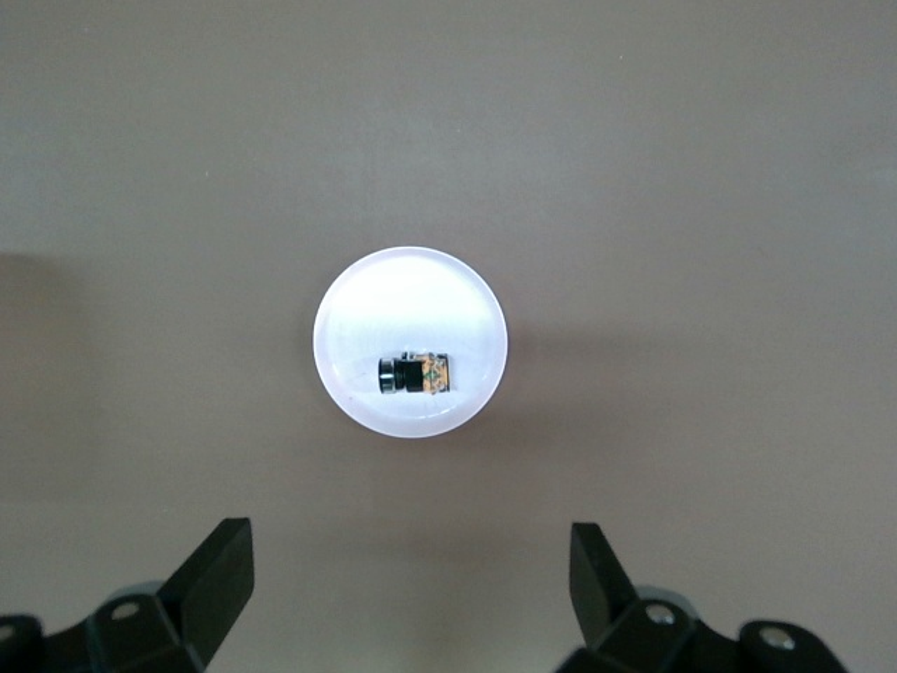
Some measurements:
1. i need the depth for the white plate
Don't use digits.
fifty-two centimetres
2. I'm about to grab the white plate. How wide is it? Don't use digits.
eighteen centimetres
